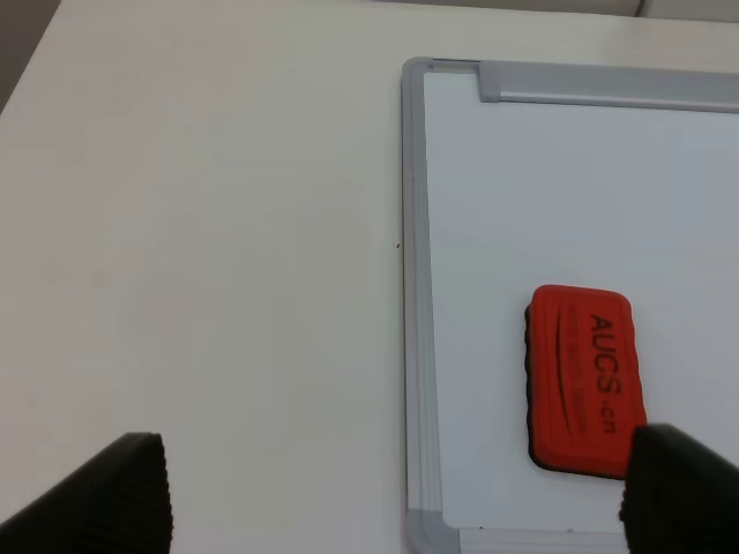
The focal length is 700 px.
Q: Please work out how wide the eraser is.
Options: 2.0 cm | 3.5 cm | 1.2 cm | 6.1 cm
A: 6.1 cm
